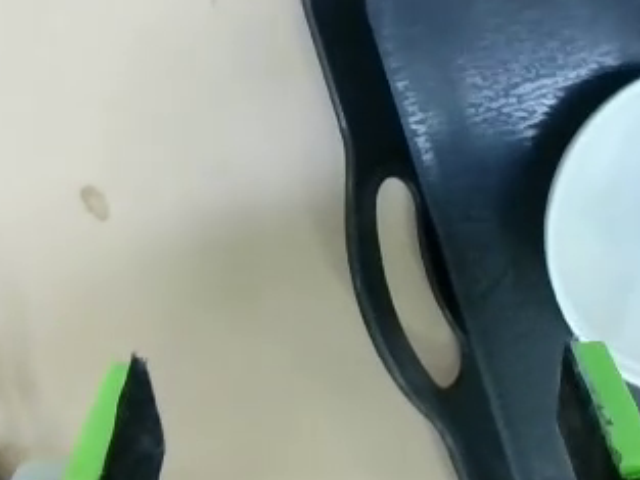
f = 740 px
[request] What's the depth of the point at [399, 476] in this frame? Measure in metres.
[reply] 0.316 m
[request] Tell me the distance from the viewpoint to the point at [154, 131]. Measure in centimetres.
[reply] 29.8 cm
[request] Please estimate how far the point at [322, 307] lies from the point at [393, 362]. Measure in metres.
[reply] 0.048 m
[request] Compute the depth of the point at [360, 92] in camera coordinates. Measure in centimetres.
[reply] 26.7 cm
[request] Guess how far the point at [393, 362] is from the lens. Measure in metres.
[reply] 0.267 m
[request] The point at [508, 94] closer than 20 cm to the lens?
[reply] No
